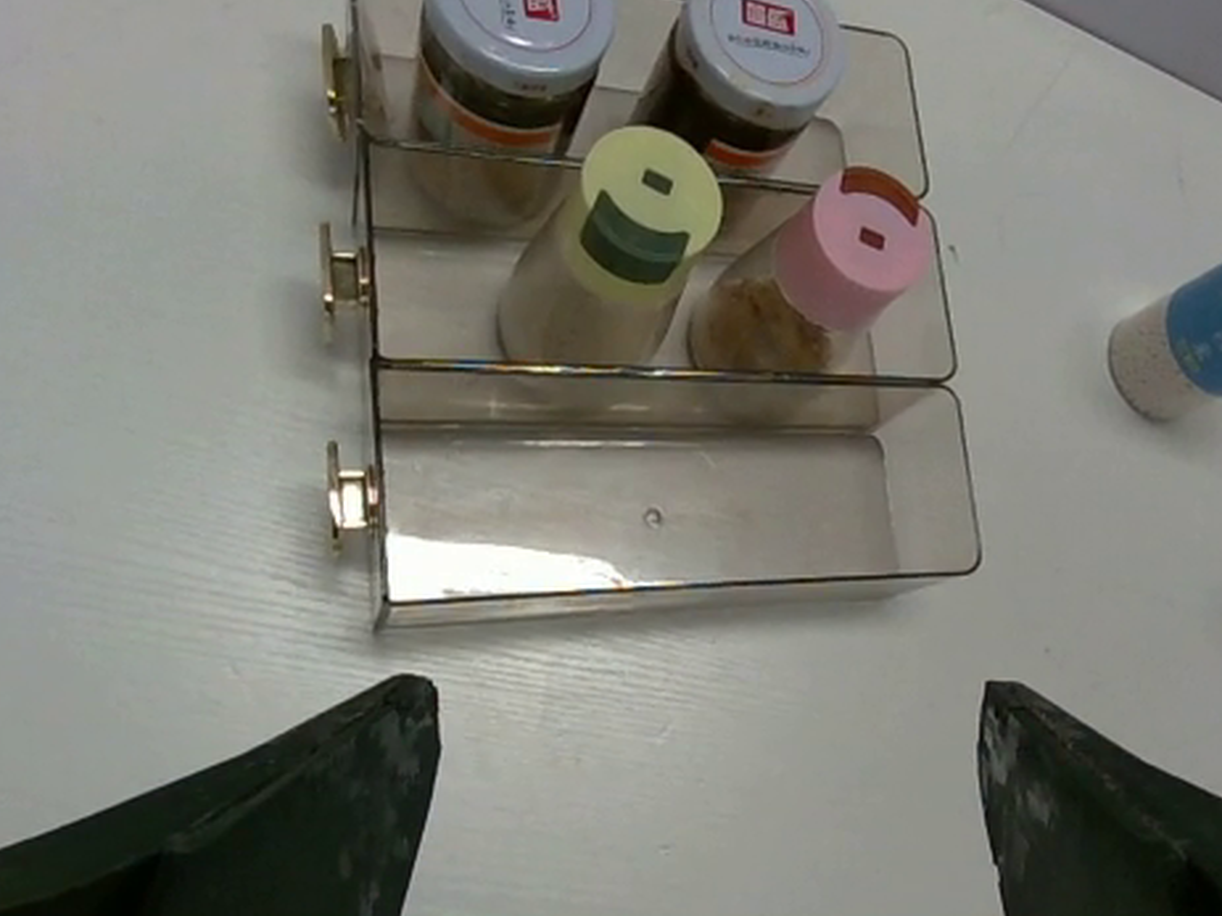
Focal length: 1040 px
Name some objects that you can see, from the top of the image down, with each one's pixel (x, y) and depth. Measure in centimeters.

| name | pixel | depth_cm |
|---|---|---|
| bottle with green cap | [603, 281] | 33.7 |
| bottle with pink cap | [801, 296] | 36.8 |

